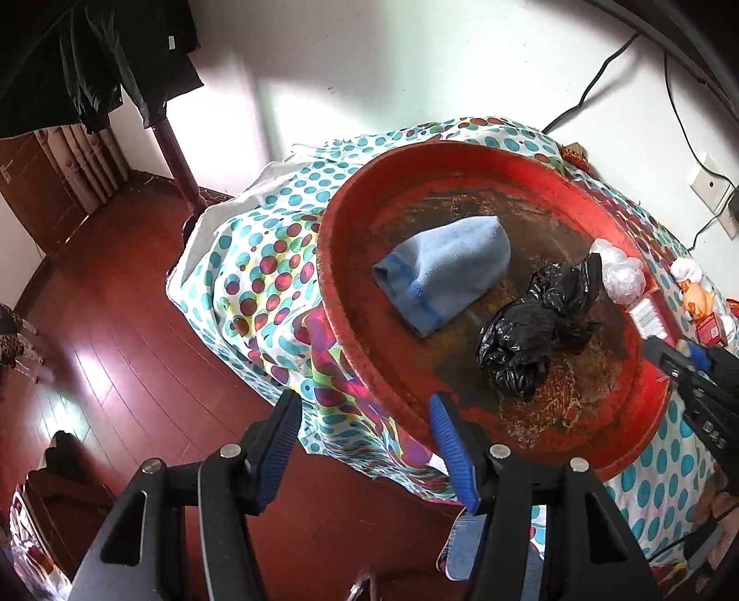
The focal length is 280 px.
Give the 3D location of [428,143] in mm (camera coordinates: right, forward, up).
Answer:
(65, 244, 179)

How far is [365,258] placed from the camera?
21.5 cm

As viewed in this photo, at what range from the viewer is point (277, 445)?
82 millimetres

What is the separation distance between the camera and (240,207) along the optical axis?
45.6 centimetres

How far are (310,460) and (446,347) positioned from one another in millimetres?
642

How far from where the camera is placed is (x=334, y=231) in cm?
18.0

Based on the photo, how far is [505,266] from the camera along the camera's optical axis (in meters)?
0.18

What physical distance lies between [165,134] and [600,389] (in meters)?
1.03

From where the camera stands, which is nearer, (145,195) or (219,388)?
(219,388)

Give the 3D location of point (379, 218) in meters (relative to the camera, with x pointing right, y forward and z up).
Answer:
(0.013, 0.236, 0.087)

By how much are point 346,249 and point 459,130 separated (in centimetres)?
29.2

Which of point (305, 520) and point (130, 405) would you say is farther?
point (130, 405)

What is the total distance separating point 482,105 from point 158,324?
118.3 cm

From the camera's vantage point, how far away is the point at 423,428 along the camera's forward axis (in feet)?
0.39

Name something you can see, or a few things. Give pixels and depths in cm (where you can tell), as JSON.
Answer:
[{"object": "light blue cloth", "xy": [444, 273], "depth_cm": 17.4}, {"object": "crumpled black plastic bag", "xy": [526, 332], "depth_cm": 13.8}, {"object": "big worn red basin", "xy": [462, 161], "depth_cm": 26.5}, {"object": "white plastic bag", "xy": [621, 273]}]

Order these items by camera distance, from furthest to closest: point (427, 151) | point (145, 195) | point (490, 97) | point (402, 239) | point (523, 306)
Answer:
1. point (145, 195)
2. point (490, 97)
3. point (427, 151)
4. point (402, 239)
5. point (523, 306)

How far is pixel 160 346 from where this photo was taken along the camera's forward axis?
828 mm

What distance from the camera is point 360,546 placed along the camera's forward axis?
560mm
